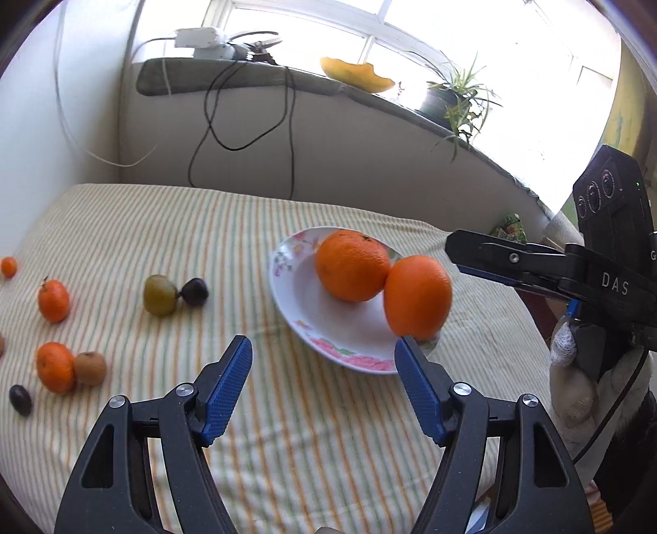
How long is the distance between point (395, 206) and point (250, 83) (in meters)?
0.474

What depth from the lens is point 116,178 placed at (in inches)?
15.95

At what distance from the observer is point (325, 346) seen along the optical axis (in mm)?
181

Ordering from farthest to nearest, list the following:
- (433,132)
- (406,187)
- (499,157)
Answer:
(499,157) > (406,187) > (433,132)

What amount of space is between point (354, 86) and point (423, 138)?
21.2 centimetres

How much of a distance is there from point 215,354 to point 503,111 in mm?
1897

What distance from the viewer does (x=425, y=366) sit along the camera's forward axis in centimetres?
8.5

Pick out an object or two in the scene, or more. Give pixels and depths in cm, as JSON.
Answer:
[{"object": "potted plant", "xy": [456, 102], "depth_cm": 42.1}]

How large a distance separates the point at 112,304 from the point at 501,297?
1.813 feet

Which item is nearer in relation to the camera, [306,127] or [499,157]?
[306,127]

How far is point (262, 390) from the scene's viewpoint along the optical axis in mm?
166

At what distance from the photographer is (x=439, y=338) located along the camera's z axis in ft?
0.711

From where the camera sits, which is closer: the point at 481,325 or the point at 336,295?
the point at 336,295

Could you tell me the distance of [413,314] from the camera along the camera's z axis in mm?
197

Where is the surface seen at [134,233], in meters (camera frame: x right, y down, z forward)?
(-0.216, -0.046, 0.227)

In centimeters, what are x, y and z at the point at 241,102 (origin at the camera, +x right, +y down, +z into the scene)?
(-15.6, -32.7, 38.6)

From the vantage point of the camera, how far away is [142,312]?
17.7 cm

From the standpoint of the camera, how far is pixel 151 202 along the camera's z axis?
0.272 meters
